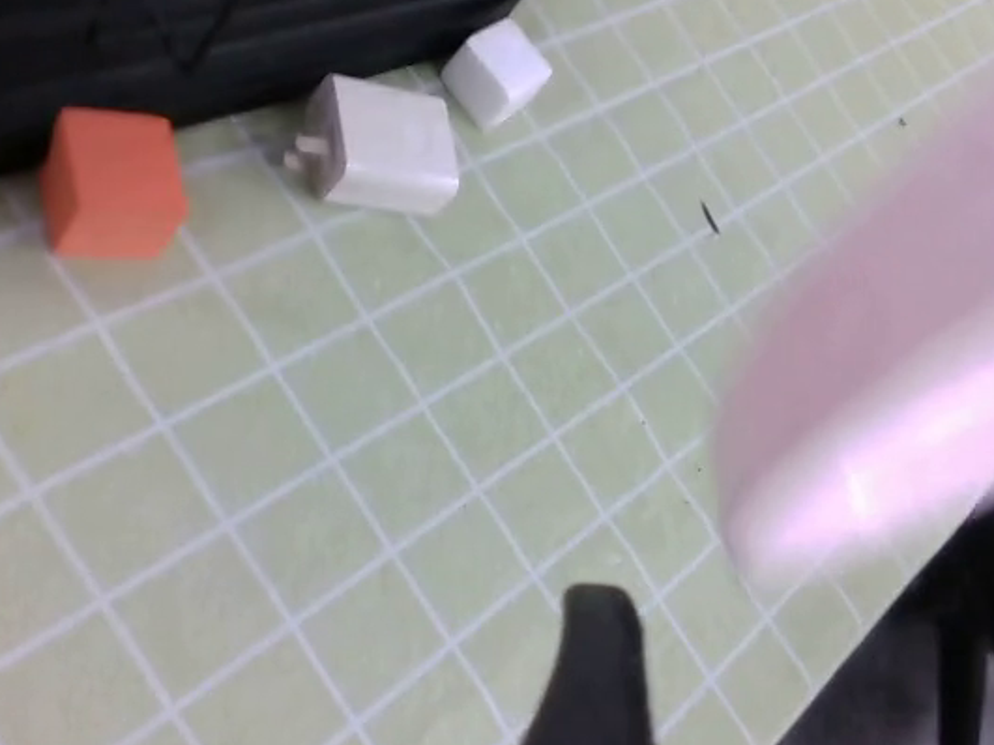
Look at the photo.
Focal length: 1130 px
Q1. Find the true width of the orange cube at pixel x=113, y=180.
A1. ~1.9 inches

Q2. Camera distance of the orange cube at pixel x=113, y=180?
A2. ~14.5 inches

